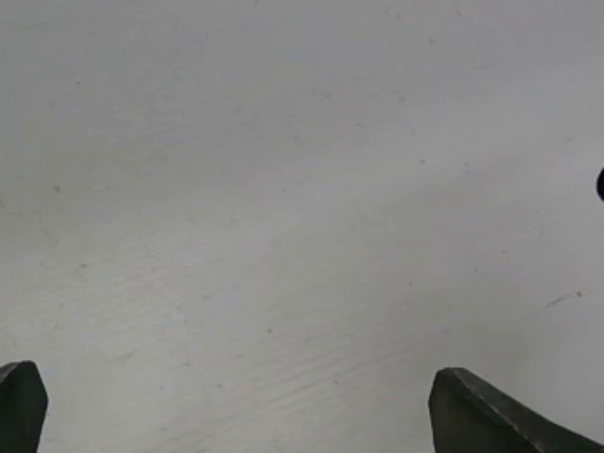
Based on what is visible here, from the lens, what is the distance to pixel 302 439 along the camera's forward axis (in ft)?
0.917

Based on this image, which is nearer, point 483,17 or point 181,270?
point 181,270

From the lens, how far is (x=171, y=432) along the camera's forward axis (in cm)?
26.8

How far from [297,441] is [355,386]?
3.5cm

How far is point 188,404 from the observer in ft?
0.903

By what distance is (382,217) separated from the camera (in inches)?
13.47

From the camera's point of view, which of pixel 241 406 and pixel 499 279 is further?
pixel 499 279

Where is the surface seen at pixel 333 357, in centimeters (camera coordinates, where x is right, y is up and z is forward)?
(1.3, -5.6, 30.0)

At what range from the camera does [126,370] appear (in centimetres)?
27.6

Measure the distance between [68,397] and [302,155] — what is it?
0.158 metres

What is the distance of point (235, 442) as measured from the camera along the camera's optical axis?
0.892 feet

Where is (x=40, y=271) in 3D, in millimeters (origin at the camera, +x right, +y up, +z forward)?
(-107, -19, 287)

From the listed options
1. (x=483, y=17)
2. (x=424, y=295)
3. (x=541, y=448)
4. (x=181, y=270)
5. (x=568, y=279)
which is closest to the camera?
(x=541, y=448)

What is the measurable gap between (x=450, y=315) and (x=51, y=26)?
0.235 metres

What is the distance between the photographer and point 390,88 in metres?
0.384

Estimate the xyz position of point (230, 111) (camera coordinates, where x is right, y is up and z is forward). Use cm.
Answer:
(-3.5, 5.5, 35.1)

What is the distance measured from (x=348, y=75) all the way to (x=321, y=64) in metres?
0.015

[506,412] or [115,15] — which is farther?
[115,15]

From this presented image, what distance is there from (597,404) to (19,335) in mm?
251

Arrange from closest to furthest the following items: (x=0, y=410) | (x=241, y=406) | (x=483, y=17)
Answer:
(x=0, y=410) → (x=241, y=406) → (x=483, y=17)

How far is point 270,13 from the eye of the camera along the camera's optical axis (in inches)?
15.34

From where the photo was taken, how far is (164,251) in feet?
1.004

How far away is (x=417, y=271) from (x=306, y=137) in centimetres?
8.5
